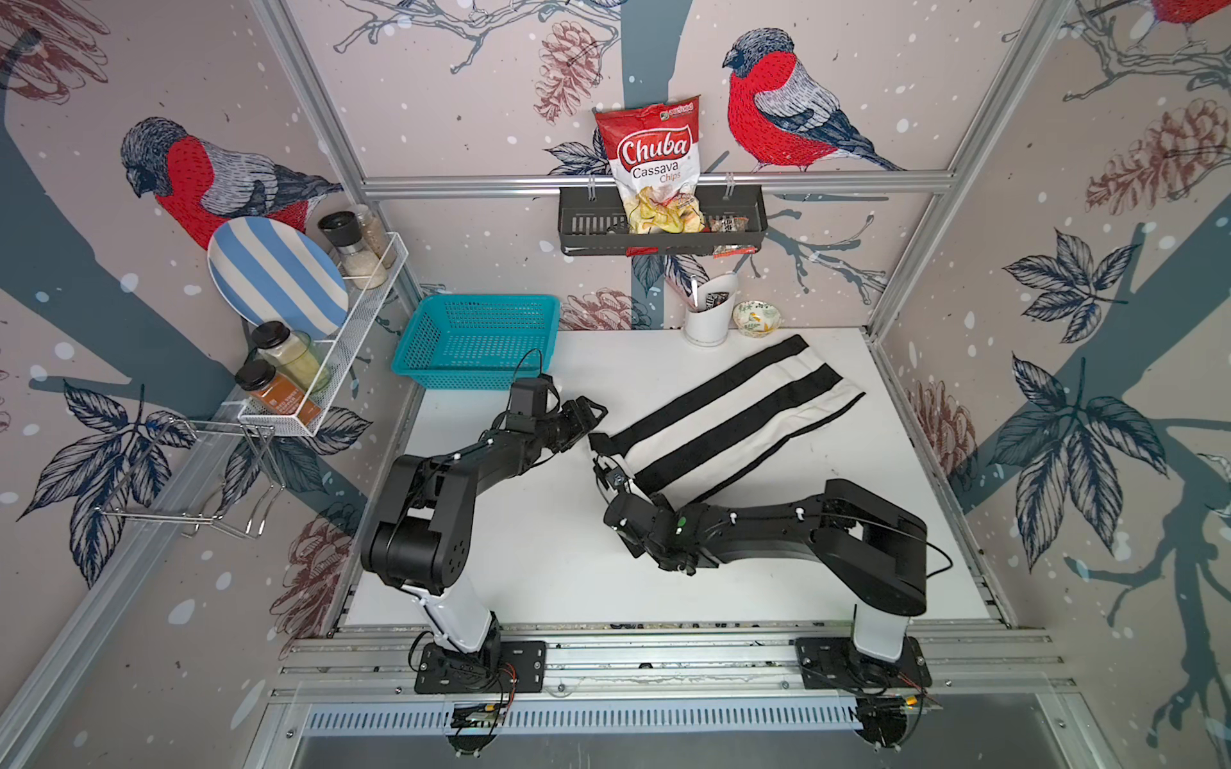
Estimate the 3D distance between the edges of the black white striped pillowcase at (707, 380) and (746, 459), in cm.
21.2
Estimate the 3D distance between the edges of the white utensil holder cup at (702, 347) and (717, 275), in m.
0.183
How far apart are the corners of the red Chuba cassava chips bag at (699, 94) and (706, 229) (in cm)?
22.7
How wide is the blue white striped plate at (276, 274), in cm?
19.5
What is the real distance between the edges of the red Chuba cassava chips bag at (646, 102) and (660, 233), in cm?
21.9
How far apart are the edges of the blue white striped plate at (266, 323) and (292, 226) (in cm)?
18.3
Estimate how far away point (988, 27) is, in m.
0.769
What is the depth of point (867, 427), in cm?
105.4
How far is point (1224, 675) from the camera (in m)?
0.547
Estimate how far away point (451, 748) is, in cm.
68.8
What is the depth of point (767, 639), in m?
0.783
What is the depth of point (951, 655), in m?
0.769
